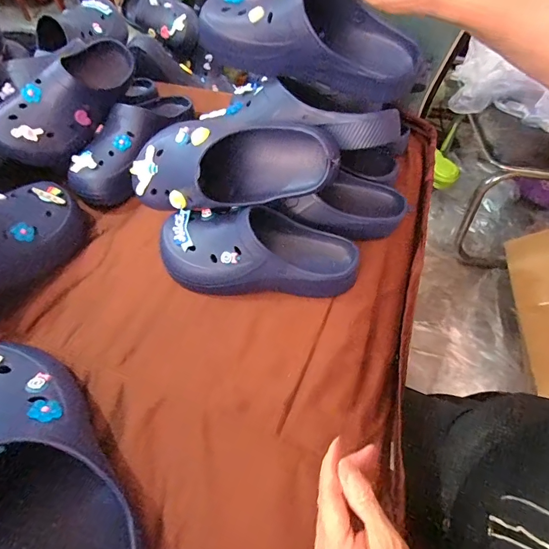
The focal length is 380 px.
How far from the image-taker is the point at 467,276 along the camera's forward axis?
1.26m

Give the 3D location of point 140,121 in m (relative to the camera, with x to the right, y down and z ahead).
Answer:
(-0.218, -0.250, 0.606)

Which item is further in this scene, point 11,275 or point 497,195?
point 497,195

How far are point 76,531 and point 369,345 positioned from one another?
331mm

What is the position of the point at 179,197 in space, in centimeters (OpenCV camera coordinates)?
(-12.0, -9.9, 47.8)

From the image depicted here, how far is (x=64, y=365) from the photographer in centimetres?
43.4

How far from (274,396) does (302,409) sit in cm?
3.3

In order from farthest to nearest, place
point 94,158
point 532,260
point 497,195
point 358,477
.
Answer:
point 497,195, point 532,260, point 94,158, point 358,477

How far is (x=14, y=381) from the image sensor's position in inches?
15.36

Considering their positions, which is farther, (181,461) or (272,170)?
(272,170)

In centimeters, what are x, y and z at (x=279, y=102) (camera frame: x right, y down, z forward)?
(0.7, -21.6, 45.9)

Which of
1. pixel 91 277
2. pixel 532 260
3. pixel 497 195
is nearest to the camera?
pixel 91 277

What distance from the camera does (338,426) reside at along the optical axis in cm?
39.8

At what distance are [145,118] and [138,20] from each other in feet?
2.23

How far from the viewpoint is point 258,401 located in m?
0.41

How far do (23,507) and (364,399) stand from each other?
323 millimetres

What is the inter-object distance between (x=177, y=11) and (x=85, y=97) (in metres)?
0.64

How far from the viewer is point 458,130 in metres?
1.68

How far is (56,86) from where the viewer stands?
1.812 feet

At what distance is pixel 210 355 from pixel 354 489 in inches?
8.35

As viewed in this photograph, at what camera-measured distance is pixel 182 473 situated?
38.4 centimetres

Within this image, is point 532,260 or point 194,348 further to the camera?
point 532,260

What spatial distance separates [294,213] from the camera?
1.681 feet
